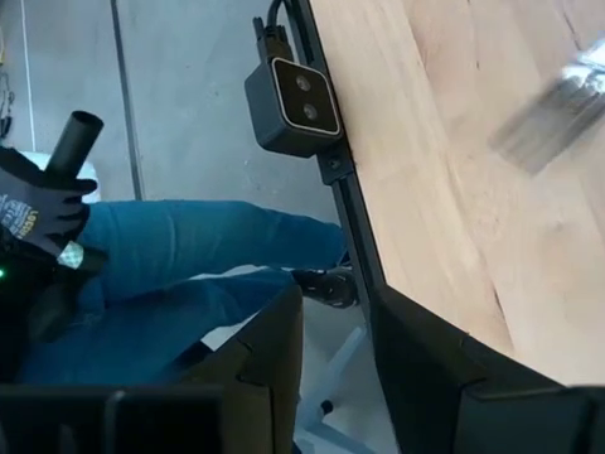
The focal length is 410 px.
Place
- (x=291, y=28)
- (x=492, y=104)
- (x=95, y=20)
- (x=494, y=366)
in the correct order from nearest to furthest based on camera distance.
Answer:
1. (x=494, y=366)
2. (x=492, y=104)
3. (x=291, y=28)
4. (x=95, y=20)

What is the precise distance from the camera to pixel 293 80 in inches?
9.07

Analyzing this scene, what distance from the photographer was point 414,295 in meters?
0.213

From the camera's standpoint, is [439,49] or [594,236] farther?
[439,49]

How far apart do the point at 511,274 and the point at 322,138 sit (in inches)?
4.72

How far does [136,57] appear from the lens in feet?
6.239

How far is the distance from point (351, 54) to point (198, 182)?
1386 mm

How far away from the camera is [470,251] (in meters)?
0.194

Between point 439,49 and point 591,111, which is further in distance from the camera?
point 439,49

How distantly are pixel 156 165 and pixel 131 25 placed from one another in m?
0.741

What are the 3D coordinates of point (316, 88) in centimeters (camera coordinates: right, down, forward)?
(0.8, -8.0, 23.7)

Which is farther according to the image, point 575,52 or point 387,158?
point 387,158

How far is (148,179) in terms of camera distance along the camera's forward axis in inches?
71.54

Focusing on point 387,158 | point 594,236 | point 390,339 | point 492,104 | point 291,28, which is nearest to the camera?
point 390,339

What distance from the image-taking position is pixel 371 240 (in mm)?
230

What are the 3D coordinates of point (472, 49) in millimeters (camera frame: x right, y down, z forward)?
(81, -84, 193)

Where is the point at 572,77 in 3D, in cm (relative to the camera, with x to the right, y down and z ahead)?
(11.1, -6.1, 16.6)

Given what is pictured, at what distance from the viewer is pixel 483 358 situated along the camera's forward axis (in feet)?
0.219

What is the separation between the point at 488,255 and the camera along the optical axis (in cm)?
18.8

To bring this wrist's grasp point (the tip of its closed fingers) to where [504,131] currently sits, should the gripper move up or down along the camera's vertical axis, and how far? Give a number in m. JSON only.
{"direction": "up", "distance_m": 0.062}

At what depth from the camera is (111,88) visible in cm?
208.3

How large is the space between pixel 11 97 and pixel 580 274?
4112 mm

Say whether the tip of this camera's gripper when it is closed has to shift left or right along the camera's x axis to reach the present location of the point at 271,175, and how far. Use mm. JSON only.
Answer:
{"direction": "left", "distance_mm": 108}

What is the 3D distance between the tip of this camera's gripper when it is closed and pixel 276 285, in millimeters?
786

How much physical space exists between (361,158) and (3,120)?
4.041m

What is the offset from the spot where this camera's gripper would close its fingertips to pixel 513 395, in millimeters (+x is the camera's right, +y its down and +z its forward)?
(16, 2, -60)

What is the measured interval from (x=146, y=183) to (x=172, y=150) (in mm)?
244
